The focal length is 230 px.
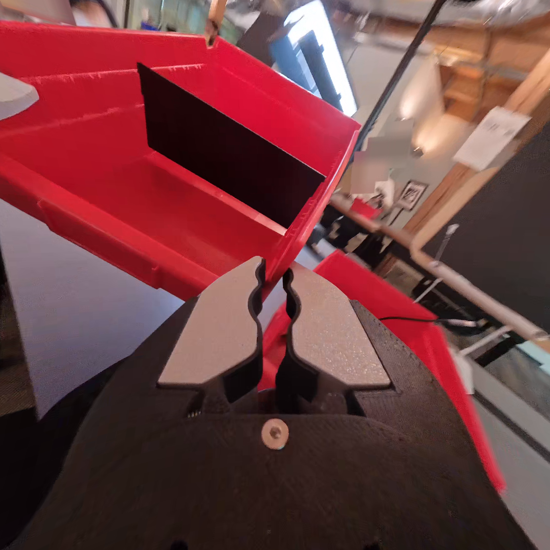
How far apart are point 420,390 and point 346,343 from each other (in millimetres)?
22

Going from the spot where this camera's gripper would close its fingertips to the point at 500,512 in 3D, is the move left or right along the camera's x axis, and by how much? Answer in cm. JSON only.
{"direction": "right", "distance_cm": 4.2}

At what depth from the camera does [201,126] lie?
0.206 metres

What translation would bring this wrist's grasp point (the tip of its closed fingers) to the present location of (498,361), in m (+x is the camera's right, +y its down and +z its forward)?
(2.737, 1.064, 2.677)

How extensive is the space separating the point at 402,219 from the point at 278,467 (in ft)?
11.030

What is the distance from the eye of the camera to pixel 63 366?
0.190m

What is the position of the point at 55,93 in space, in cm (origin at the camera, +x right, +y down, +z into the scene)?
(-15.5, -12.8, 16.2)

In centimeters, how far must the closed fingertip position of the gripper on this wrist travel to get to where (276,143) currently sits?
24.8

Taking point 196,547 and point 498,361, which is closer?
point 196,547

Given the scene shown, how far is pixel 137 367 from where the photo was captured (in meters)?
0.068

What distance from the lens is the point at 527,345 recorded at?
345.3 centimetres

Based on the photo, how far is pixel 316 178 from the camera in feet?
0.671

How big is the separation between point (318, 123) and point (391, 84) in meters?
1.491

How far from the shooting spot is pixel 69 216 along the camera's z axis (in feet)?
0.416

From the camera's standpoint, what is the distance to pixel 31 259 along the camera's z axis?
0.823ft

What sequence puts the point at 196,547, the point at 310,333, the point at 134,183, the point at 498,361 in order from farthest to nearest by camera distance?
the point at 498,361 → the point at 134,183 → the point at 310,333 → the point at 196,547

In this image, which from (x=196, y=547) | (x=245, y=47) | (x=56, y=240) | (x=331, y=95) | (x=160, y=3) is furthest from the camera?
(x=160, y=3)

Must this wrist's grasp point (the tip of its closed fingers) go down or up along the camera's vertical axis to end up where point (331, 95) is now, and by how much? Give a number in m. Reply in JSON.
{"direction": "up", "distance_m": 0.500}

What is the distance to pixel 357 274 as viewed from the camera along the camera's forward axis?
43.3cm

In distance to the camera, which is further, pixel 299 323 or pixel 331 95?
pixel 331 95

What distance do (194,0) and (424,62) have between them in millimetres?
4525

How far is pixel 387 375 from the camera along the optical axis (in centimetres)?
6.7

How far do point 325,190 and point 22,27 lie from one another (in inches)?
8.13

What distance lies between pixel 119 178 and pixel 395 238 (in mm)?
1782

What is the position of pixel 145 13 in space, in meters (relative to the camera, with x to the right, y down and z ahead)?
(-2.218, -4.482, 3.948)

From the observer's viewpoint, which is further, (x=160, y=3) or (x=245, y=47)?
(x=160, y=3)

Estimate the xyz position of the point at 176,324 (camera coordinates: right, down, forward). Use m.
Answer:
(-0.035, 0.018, 0.082)
